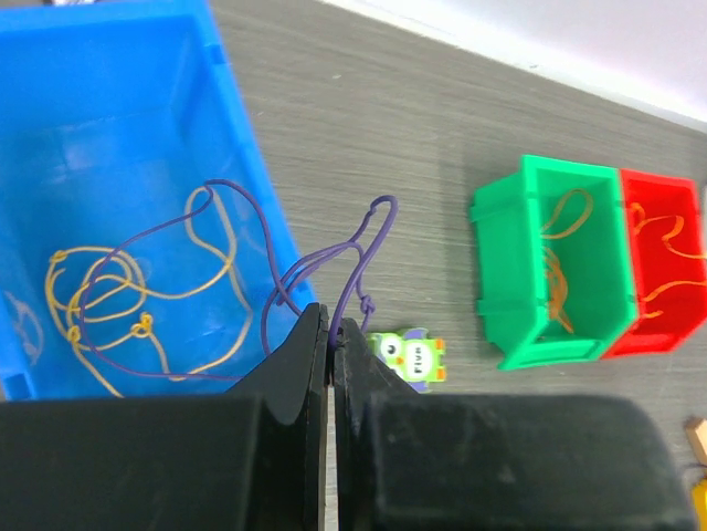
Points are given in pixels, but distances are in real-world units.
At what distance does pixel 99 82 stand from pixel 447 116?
12.43 inches

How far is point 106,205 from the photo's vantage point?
1.068 feet

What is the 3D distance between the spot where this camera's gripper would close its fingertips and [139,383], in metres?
0.224

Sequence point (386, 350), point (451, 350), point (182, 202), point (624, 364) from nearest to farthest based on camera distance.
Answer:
point (182, 202)
point (386, 350)
point (451, 350)
point (624, 364)

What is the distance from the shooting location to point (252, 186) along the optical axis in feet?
0.877

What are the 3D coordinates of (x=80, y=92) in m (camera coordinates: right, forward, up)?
(-0.169, 0.288, 0.107)

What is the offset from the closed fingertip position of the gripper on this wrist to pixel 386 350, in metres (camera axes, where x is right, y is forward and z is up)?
(0.033, 0.238, -0.050)

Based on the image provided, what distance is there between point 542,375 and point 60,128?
46.7 cm

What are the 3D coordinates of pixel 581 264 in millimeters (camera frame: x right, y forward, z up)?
(225, 476, 1)

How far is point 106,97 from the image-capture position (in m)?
0.306

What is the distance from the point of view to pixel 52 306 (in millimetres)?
294

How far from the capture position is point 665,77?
0.591m

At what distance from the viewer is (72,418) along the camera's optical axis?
0.107 ft

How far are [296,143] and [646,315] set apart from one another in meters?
0.401

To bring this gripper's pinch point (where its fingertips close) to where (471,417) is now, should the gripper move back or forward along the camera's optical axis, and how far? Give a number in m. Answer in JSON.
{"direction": "back", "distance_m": 0.115}

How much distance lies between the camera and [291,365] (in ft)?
0.315

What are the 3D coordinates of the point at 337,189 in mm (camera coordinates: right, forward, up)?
(-14, 410, 65)

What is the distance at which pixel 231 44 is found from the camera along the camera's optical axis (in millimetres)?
388

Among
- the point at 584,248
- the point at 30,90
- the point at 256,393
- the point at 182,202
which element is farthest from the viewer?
the point at 584,248

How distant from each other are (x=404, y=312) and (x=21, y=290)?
283 mm

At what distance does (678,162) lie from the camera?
0.638 m

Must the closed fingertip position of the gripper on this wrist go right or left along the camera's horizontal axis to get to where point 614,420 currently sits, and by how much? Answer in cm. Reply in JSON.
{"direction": "right", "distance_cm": 2.6}

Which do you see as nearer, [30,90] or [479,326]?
[30,90]

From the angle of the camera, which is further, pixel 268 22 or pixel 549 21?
pixel 549 21

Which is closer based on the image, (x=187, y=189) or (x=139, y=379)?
(x=139, y=379)

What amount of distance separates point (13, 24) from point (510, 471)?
28.6cm

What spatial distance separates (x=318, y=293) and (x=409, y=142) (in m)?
0.173
